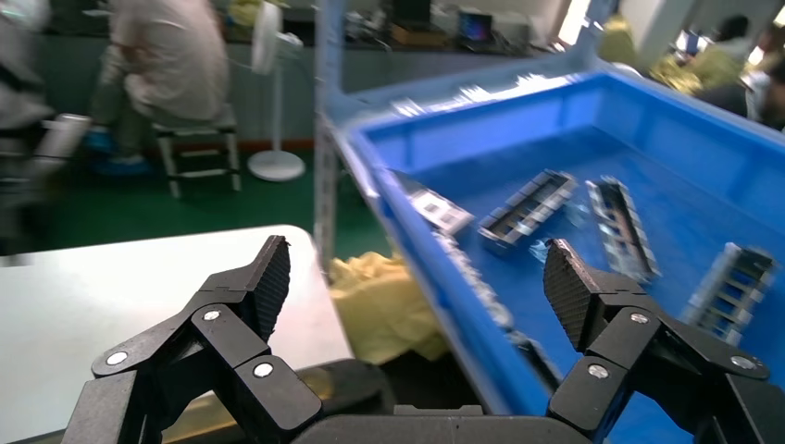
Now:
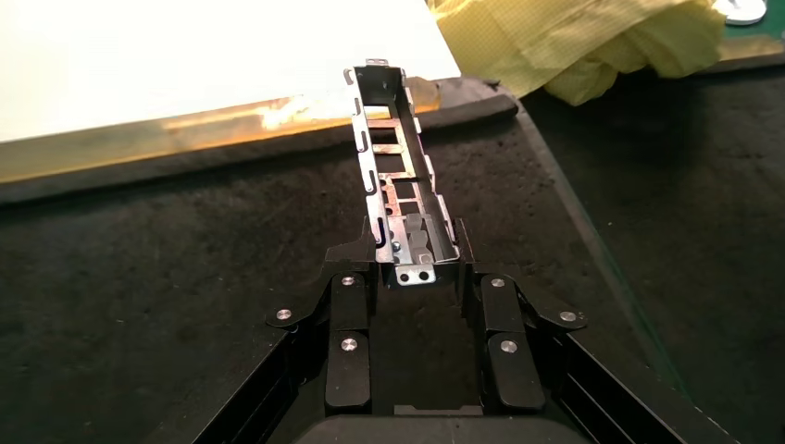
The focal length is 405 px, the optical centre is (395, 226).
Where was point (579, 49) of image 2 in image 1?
[426, 329]
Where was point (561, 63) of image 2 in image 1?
[416, 337]
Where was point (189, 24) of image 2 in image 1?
[145, 310]
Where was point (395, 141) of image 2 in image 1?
out of view
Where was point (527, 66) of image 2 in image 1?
[396, 336]
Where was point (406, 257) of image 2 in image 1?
out of view
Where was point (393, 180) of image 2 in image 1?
out of view
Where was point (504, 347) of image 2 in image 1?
on the gripper
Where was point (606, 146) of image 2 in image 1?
[452, 395]
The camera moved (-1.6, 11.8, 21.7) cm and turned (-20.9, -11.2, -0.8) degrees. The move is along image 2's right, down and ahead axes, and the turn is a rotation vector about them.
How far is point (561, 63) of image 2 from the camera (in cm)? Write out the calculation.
Same point in image 1: (416, 337)
Lens distortion: small
With the camera's turn undone = (416, 337) rotated by (20.9, 11.2, 0.8) degrees = (496, 188)
Disparity in y = 188 - 63 = 125 px
Pixels from centre = 188 - 226 = -38 px
Depth = (focal length * move down - pixels from centre * move ahead) / disparity = (405 * 11.8 - (-38) * 21.7) / 125 = (4779 - (-824.6)) / 125 = 5603.6 / 125 = 44.8 cm
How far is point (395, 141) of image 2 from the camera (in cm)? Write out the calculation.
Same point in image 1: out of view, so can't triangulate
Depth ~ 17.2 cm
